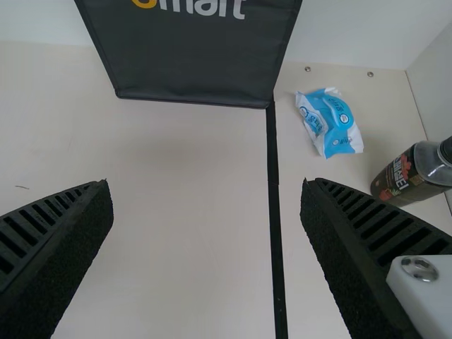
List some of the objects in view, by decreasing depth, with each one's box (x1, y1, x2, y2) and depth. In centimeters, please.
blue and white packet: [295, 88, 364, 159], 46.3 cm
dark glass bottle: [371, 137, 452, 207], 36.4 cm

